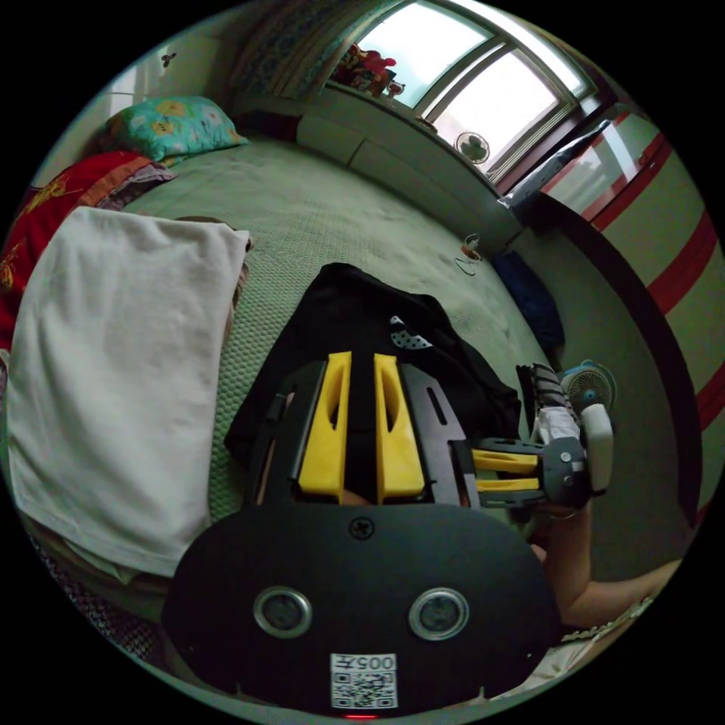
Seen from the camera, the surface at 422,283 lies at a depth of 54 cm.
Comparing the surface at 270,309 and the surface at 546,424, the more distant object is the surface at 546,424.
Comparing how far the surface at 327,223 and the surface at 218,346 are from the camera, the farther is the surface at 327,223.
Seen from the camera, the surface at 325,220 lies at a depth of 45 cm.
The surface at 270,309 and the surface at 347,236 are 33 cm apart.
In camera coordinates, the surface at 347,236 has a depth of 46 cm.
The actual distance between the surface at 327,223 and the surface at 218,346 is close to 44 cm.
